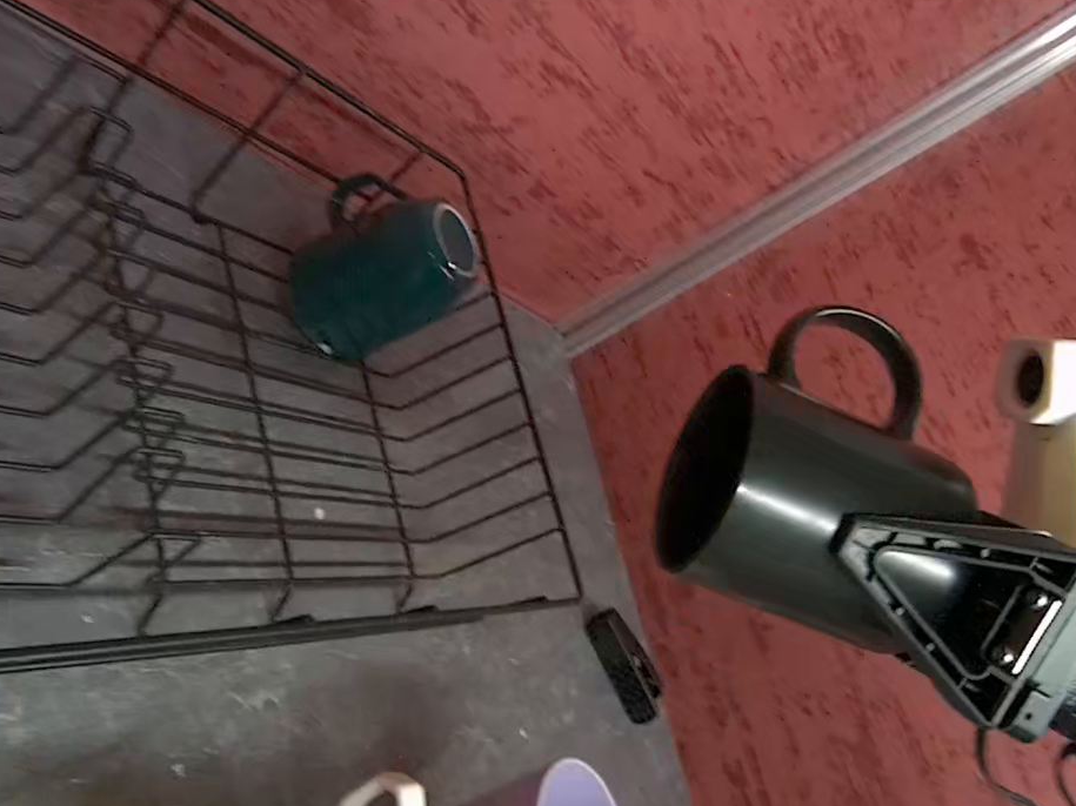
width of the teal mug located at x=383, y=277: 10 centimetres
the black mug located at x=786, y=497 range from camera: 27 centimetres
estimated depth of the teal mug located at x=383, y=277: 52 centimetres
